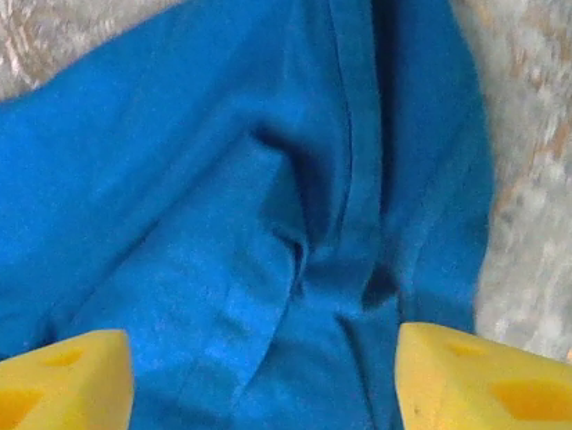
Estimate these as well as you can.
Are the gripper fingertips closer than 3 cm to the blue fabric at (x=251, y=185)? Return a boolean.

false

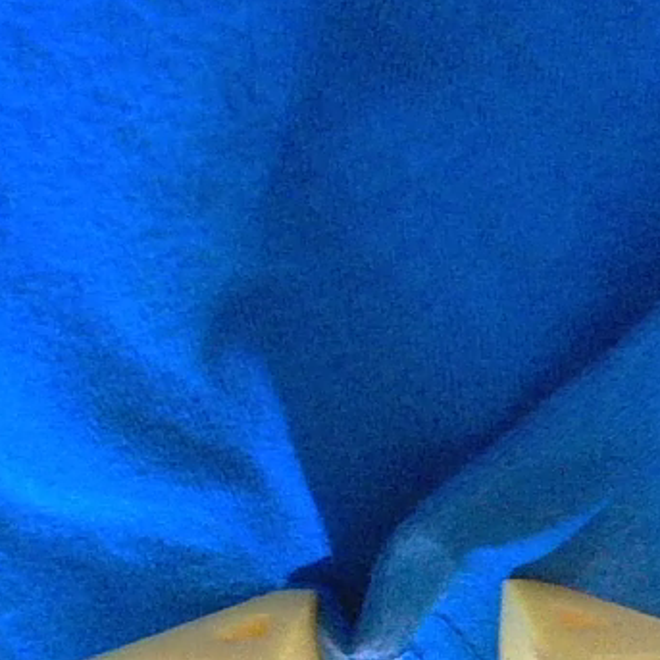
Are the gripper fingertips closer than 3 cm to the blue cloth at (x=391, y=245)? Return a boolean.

false

